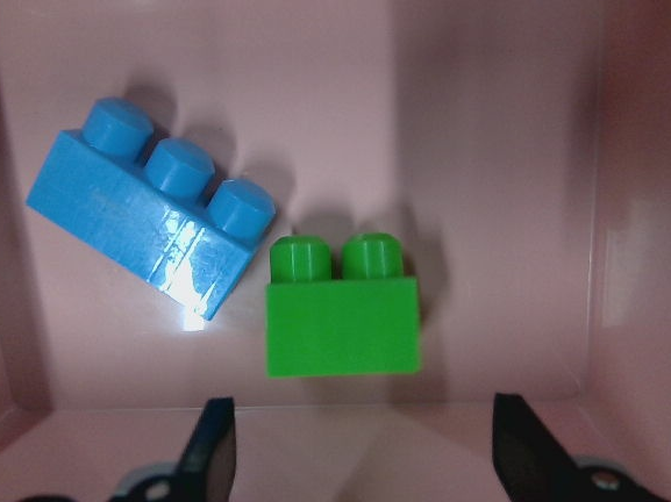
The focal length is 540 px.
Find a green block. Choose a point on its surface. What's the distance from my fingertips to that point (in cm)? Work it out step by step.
Where the fingertips would meet: at (361, 417), depth ≈ 16.0 cm
Green block: at (351, 324), depth ≈ 22.2 cm
Forward = object depth − fingertip depth = 22.2 − 16.0 = 6.2 cm
Right of the fingertips ≈ 0.0 cm
Down from the fingertips ≈ -1.6 cm
Distance = √(forward² + right² + down²) = √(6.2² + 0.0² + (-1.6)²) = 6.4 cm
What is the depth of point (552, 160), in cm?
24.2
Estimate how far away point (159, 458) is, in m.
0.249
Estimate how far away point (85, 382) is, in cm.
28.6
